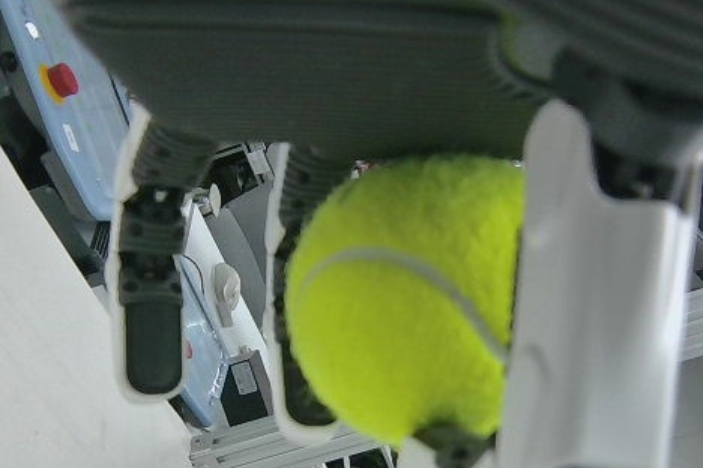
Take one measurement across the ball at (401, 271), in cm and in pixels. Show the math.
True size ≈ 4.6 cm
Endpoints: (384, 442), (413, 160)
Size in the image = √((413 − 384)² + (442 − 160)²) = 283 px
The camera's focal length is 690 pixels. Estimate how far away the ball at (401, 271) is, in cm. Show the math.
Depth = focal length × true size / size in the image = 690 × 4.6 / 283 = 11.2 cm
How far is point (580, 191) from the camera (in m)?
0.07
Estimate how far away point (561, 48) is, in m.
0.07
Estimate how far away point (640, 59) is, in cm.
6.0
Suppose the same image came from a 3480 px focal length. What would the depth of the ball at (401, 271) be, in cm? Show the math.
Depth = focal length × true size / size in the image = 3480 × 4.6 / 283 = 56.6 cm
